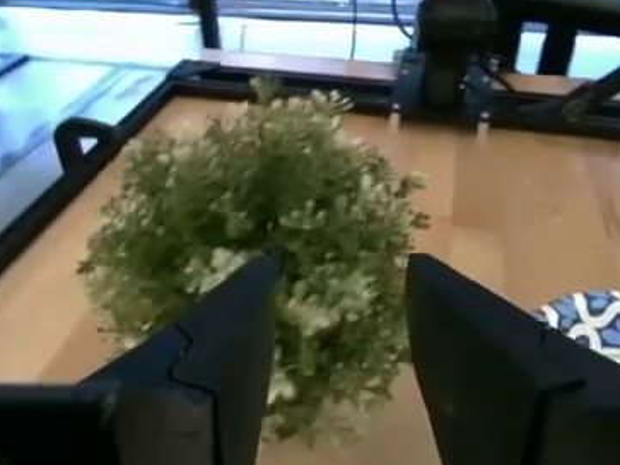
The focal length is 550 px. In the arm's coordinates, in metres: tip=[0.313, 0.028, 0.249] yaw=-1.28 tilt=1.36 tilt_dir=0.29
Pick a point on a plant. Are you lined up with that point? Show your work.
Plant: pixel (248, 185)
Where the gripper would land if it went straight down: below the image
Gap right in the image: about -0.032 m
Gap up in the image: about 0.121 m
Image right, in the arm's axes = (cos(yaw), sin(yaw)) = (cos(-1.28), sin(-1.28)) = (0.287, -0.958)
Image up, in the arm's axes = (-sin(yaw), cos(yaw)) = (0.958, 0.287)
Move = gap right * image right + gap up * image up = -0.032 * (0.287, -0.958) + 0.121 * (0.958, 0.287) = (0.107, 0.065) m
Target = tip + move = (0.313, 0.028) + (0.107, 0.065) = (0.420, 0.093) m
Length of the move = sqrt(0.107^2 + 0.065^2) = 0.125 m
Lined up (within 0.02 m)? 0.125 >= 0.02, so no
